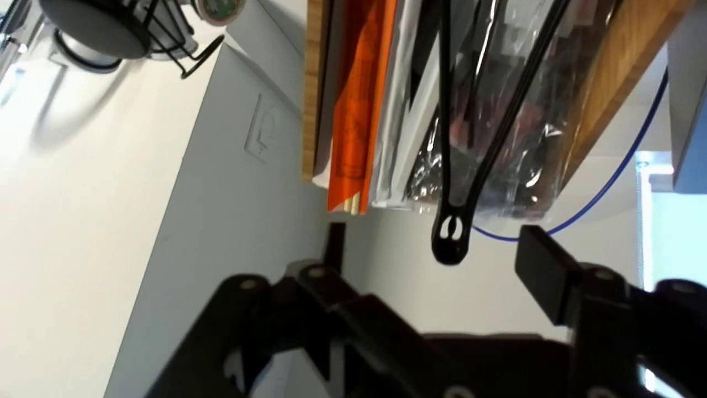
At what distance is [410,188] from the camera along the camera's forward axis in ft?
0.916

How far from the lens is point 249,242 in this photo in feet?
2.442

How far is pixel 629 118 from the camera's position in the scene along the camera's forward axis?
0.668 m

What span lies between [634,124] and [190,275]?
0.763 metres

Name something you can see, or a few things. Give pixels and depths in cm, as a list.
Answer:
- orange packet [359,110]: 24.7 cm

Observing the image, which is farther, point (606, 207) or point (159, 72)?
point (606, 207)

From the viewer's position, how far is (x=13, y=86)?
35.93 inches

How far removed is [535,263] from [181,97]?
0.644 m

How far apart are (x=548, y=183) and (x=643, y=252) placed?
0.646 m

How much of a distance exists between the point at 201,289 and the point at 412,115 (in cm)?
52.1

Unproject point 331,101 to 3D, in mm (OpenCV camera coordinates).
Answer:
(-15, -60, 246)

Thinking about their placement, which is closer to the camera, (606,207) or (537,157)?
(537,157)

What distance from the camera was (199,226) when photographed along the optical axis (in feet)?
2.091

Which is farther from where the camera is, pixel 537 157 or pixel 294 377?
pixel 294 377

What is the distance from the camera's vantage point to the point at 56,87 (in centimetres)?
83.6

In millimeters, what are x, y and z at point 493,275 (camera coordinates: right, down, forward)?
(275, 150, 812)

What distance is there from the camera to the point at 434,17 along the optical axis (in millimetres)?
229

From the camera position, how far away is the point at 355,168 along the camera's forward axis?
268 millimetres
